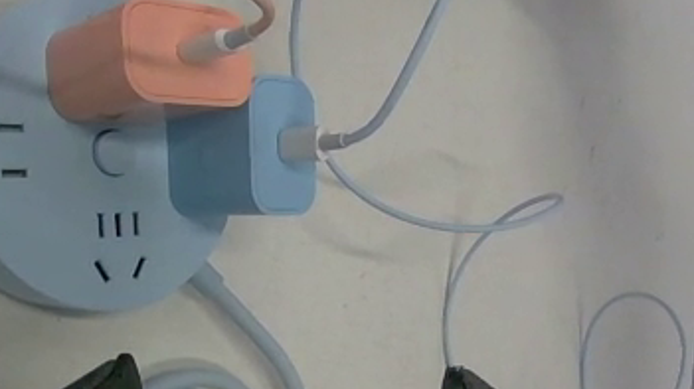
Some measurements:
Hit the blue plug at (x=228, y=170) sideways toward the farthest side edge of the frame. Which way is that, left or right?
right
Which appears later when sweeping across the photo from left to right, the orange plug at (x=113, y=68) or the blue plug at (x=228, y=170)?
the blue plug
Ranking the objects by how close they appear to the image's bottom edge, closest first, does the orange plug at (x=113, y=68) rank above the blue plug at (x=228, y=170)?
no
If the orange plug at (x=113, y=68) were slid right in the camera's view with the gripper held still, would the two get closer?
yes
Which is safer from a crop that removes the bottom part of the photo, the blue plug at (x=228, y=170) or the orange plug at (x=113, y=68)?
the orange plug
